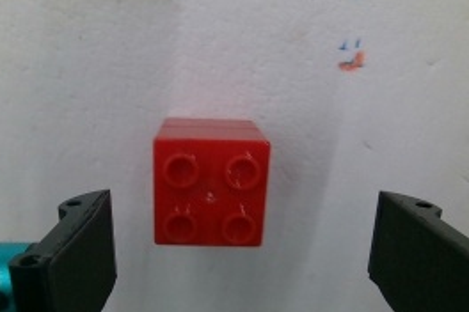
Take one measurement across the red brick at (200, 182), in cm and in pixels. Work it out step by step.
True span ≈ 3.1 cm
Endpoints: (153, 182), (267, 182)
Span in the image = 267 - 153 = 114 px
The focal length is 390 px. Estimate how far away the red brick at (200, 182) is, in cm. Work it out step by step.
Depth = focal length · true span / span in the image = 390 · 3.1 / 114 = 10.6 cm
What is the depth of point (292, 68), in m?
0.14
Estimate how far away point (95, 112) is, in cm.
14.3
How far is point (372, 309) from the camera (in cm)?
17.0
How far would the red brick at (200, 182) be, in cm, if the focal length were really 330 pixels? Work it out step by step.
Depth = focal length · true span / span in the image = 330 · 3.1 / 114 = 9.0 cm
